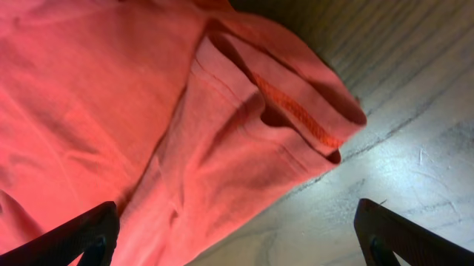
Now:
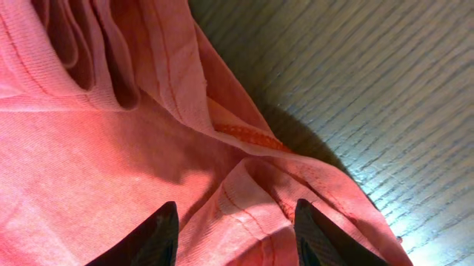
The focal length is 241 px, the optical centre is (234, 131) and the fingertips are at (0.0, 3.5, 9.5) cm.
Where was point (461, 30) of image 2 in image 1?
out of view
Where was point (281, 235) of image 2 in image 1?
[253, 105]
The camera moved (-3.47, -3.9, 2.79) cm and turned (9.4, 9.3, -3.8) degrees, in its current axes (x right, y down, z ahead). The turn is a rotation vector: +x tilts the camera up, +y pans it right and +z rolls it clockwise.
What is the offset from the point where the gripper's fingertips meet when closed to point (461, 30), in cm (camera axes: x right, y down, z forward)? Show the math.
In image 1: out of view, so can't triangulate
Depth by eye ≈ 8.6 cm
Right of the camera = (x - centre x) · depth / focal length = (461 - 234) · 8.6 / 241 = 8.1 cm
Down from the camera = (y - centre y) · depth / focal length = (30 - 131) · 8.6 / 241 = -3.6 cm
Offset = (right, down, depth) - fingertips = (8.1, -3.6, 8.6) - (0.0, 3.5, 9.5) = (8.1, -7.1, -0.9) cm
Between the fingers? no
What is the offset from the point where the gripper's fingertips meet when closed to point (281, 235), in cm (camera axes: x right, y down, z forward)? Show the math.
In image 1: (253, 105)
Lens distortion: small
Without the rotation = (253, 105) rotated by (-9.4, -9.3, 3.8) degrees = (214, 145)
Shift in y = 145 - 235 = -90 px
Pixels from centre = 145 - 131 = 14 px
Depth = (focal length · move down - pixels from centre · move ahead) / shift = (241 · (-3.9) - 14 · 2.79) / (-90) = (-939.9 - 39.06) / (-90) = -978.96 / (-90) = 10.9 cm
Right of the camera = (x - centre x) · depth / focal length = (281 - 234) · 10.9 / 241 = 2.1 cm
Down from the camera = (y - centre y) · depth / focal length = (235 - 131) · 10.9 / 241 = 4.7 cm
Offset = (right, down, depth) - fingertips = (2.1, 4.7, 10.9) - (0.0, 3.5, 9.5) = (2.1, 1.2, 1.4) cm
Between the fingers? maybe
